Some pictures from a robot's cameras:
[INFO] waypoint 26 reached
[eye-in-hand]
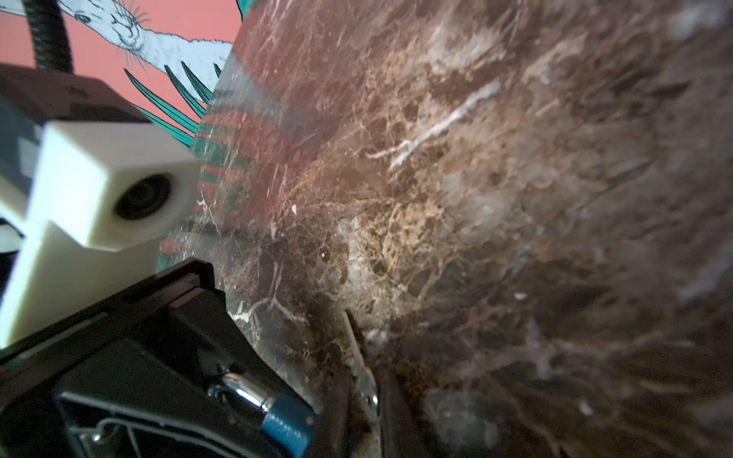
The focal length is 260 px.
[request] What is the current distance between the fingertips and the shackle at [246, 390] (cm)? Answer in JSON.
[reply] {"value_cm": 4.7}
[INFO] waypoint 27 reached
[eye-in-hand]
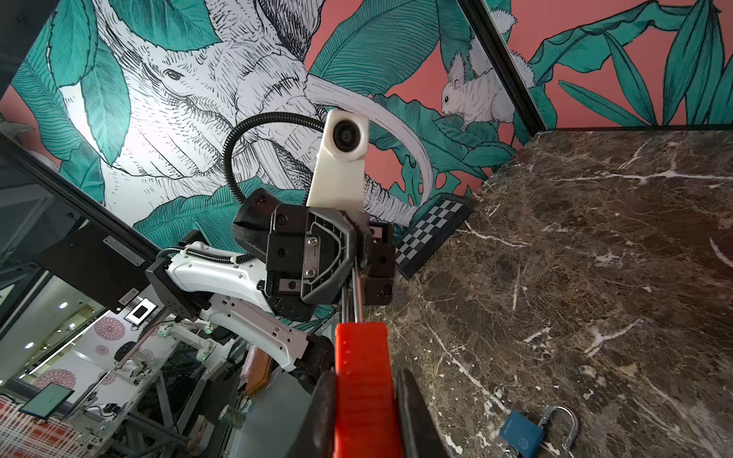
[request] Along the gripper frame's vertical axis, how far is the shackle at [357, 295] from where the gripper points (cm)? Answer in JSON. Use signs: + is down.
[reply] {"down_cm": -0.5}
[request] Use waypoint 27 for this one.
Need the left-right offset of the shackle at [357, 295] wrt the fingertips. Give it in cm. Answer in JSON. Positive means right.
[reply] {"right_cm": -0.2}
